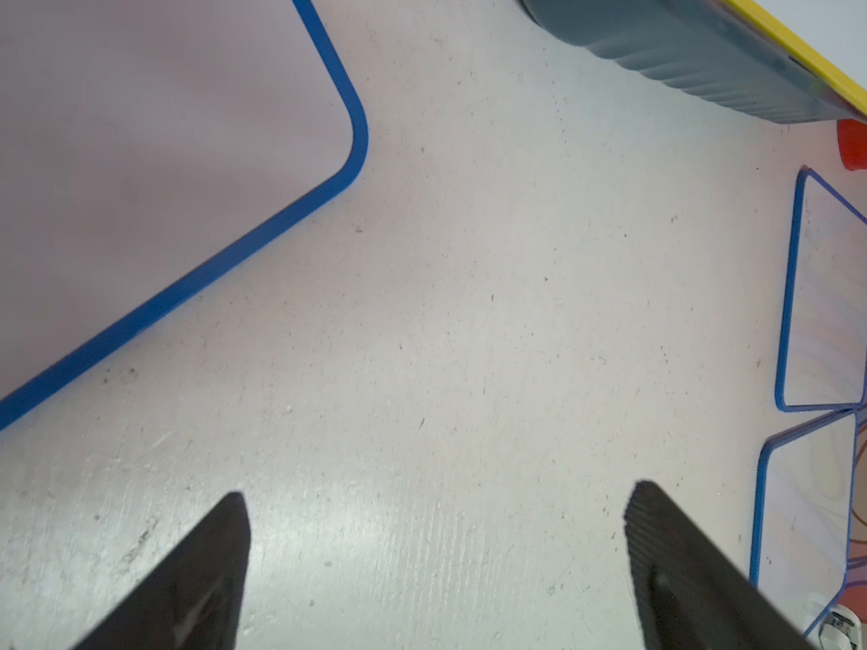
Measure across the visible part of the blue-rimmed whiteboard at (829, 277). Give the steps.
Actual size ≈ 21.0 cm
Edge pixels: (818, 409), (837, 193)
Apparent size = √((837 − 818)² + (409 − 193)²) = 217 px
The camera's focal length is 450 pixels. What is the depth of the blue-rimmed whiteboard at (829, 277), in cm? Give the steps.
Distance from the camera = focal length × actual size ÷ apparent size = 450 × 21.0 ÷ 217 = 43.5 cm
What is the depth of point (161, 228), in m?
0.124
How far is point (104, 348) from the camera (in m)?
0.118
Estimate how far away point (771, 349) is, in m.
0.391
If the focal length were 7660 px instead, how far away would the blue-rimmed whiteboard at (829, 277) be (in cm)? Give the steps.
Distance from the camera = focal length × actual size ÷ apparent size = 7660 × 21.0 ÷ 217 = 741.3 cm
